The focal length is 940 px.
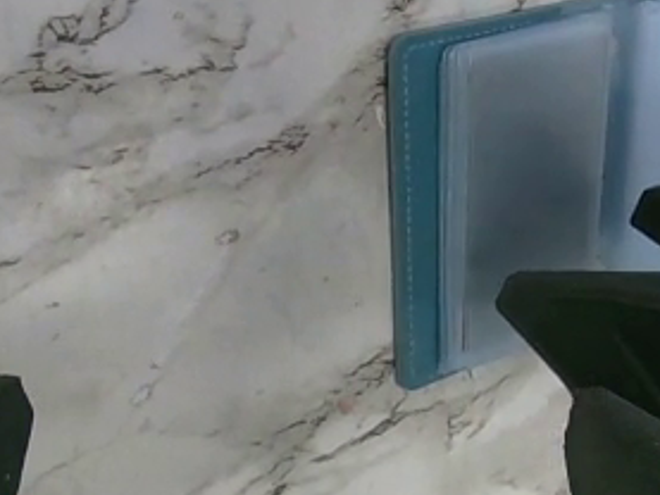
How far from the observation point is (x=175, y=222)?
0.219m

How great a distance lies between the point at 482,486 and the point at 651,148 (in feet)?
0.408

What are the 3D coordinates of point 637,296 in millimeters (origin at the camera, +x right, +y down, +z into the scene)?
(68, 11, 205)

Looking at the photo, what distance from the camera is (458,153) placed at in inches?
9.83

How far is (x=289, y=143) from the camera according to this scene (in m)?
0.231

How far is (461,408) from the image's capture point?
296 millimetres

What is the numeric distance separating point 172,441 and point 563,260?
5.13 inches

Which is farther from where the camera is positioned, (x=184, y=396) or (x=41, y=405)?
(x=184, y=396)

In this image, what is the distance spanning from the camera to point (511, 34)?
249 mm

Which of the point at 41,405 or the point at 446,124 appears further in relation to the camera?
the point at 446,124

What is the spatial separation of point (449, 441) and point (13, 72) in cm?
17.8

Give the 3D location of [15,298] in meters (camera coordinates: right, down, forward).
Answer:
(-0.069, 0.011, 0.203)

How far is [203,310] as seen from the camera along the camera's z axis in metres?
0.231

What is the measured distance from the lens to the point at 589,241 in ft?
0.953

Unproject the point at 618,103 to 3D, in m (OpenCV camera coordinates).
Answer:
(0.085, -0.042, 0.278)

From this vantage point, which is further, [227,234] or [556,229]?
[556,229]

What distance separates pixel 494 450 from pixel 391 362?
0.065m

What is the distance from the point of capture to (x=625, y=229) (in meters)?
0.299

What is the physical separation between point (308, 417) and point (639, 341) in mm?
96

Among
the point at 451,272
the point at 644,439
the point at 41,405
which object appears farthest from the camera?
the point at 451,272

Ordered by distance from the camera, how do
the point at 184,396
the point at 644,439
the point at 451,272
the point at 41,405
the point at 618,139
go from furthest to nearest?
the point at 618,139
the point at 451,272
the point at 184,396
the point at 41,405
the point at 644,439

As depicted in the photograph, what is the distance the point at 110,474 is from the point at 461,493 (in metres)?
0.129

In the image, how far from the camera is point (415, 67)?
23.8 centimetres
